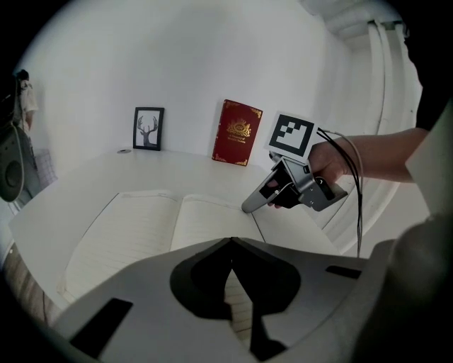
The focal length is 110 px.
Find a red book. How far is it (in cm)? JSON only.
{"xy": [239, 120], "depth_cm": 42.4}
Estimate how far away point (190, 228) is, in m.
0.16
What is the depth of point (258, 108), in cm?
44.4
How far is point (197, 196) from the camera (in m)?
0.23
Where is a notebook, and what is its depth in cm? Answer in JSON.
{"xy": [140, 225], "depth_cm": 13.3}
